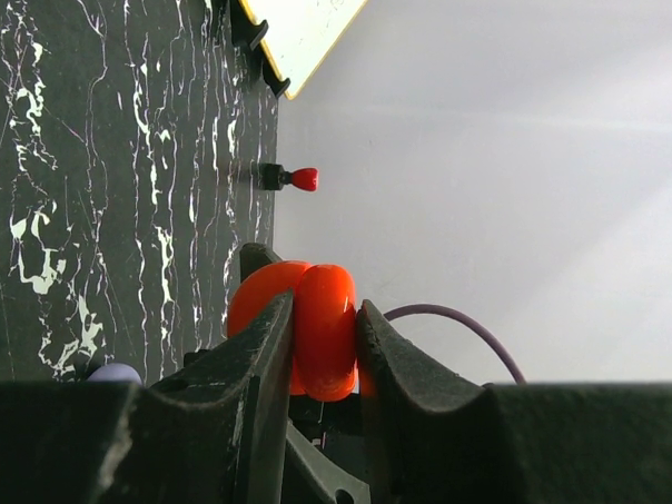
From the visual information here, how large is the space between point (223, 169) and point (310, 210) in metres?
0.310

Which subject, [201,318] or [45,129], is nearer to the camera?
[45,129]

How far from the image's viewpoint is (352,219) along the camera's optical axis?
0.757 metres

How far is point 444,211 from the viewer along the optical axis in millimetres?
743

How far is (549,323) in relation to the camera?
751 millimetres

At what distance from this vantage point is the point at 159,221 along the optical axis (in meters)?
0.323

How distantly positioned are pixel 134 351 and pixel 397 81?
1.972 ft

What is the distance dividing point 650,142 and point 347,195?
494 mm

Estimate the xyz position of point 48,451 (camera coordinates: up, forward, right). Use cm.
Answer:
(-1.4, 3.1, -2.1)

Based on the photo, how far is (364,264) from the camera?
2.514ft

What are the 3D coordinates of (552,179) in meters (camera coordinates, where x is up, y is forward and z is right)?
(0.119, 0.720, 0.357)

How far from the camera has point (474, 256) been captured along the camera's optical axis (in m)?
0.748

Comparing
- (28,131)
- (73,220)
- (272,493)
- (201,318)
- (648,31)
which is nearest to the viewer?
(272,493)

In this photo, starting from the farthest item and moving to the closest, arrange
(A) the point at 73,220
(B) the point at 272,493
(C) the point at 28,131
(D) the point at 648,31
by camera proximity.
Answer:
(D) the point at 648,31 > (A) the point at 73,220 > (C) the point at 28,131 > (B) the point at 272,493

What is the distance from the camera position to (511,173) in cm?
72.5

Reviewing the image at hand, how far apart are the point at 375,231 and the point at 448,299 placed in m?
0.174

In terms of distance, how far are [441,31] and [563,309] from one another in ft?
1.666

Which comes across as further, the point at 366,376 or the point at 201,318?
the point at 201,318

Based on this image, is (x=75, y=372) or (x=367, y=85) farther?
(x=367, y=85)

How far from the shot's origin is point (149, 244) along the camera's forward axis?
12.27 inches

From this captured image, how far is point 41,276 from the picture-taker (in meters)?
0.206

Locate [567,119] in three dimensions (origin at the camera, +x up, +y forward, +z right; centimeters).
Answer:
(21.5, 70.6, 37.6)

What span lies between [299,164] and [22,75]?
573 millimetres
